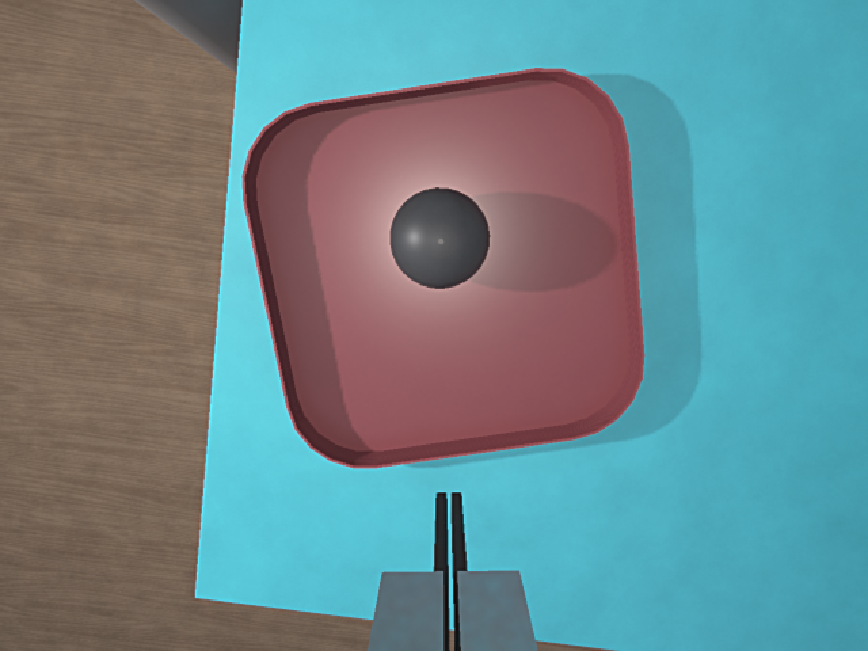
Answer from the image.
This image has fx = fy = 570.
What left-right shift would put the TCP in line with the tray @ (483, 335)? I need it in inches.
Right by 1.2 in.
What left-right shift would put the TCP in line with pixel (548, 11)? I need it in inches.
Right by 2.9 in.
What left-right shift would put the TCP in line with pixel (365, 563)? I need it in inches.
Left by 2.7 in.
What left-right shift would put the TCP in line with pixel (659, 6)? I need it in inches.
Right by 6.1 in.
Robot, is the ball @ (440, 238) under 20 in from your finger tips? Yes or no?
Yes.
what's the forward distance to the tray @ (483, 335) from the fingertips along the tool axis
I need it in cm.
About 28.7 cm.
